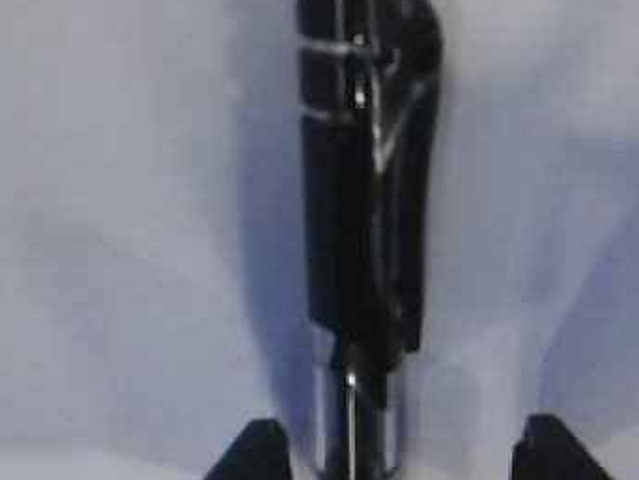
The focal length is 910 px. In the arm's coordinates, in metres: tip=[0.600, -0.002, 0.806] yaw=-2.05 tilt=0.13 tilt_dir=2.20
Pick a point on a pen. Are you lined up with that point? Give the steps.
Pen: at (361, 269)
Going straight down, the gripper lands at: (396, 443)
Offset right in the picture ≈ -0.005 m
Offset up in the picture ≈ 0.025 m
Picture right, in the arm's axes = (cos(yaw), sin(yaw)) = (cos(-2.05), sin(-2.05)) = (-0.461, -0.887)
Picture up, in the arm's axes = (-sin(yaw), cos(yaw)) = (0.887, -0.461)
Move = offset right × picture right + offset up × picture up = -0.005 × (-0.461, -0.887) + 0.025 × (0.887, -0.461) = (0.024, -0.007) m
Target = tip + move = (0.600, -0.002) + (0.024, -0.007) = (0.624, -0.009) m
Distance to move = √(0.024² + (-0.007)²) = 0.025 m
Lined up (within 0.02 m)? 0.025 ≥ 0.02, so no
